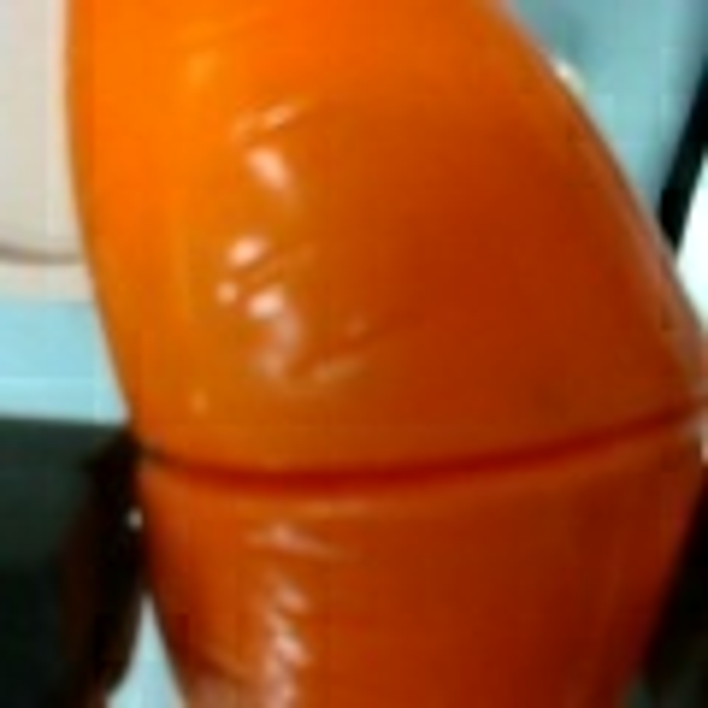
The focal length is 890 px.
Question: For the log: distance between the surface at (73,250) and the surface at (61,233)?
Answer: I'd say 0.6cm.

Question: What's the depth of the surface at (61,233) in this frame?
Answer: Its depth is about 23.5cm.

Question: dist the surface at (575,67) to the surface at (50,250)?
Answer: Estimated: 14.7cm.

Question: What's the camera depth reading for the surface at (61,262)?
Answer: Roughly 23.5cm from the viewpoint.

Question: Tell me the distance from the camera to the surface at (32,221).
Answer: Roughly 23.6cm.

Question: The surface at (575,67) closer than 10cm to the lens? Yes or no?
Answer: No

